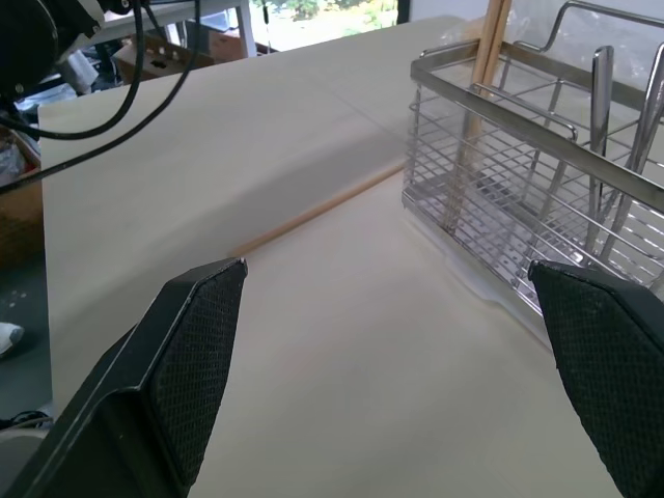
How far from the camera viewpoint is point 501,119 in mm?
240

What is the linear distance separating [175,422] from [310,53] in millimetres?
750

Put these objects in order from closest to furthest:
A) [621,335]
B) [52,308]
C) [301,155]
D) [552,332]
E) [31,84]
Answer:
[621,335] < [552,332] < [31,84] < [52,308] < [301,155]

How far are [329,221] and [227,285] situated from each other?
0.300 meters

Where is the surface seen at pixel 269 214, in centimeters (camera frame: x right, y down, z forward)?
(-5.5, -3.3, 39.8)

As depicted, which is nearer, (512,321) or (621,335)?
(621,335)

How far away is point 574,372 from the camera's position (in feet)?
0.270

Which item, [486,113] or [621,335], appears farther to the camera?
[486,113]

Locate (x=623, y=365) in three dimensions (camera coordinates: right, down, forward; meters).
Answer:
(0.050, 0.020, 0.068)

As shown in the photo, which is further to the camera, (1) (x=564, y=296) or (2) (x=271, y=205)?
(2) (x=271, y=205)

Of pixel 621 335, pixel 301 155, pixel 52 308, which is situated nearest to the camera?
pixel 621 335

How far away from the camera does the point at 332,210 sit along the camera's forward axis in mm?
399

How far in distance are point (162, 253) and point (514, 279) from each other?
0.953 ft

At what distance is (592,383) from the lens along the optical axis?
7.6 cm

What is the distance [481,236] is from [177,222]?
0.274 m

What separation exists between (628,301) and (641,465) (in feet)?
0.085

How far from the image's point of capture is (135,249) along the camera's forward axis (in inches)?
14.53

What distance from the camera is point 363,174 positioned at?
440mm

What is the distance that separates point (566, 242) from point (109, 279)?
341mm

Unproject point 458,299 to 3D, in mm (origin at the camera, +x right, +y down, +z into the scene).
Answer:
(101, 39, 314)

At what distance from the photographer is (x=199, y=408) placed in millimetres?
70

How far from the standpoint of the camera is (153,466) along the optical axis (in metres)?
0.061

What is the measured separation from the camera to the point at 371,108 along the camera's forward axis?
21.75 inches
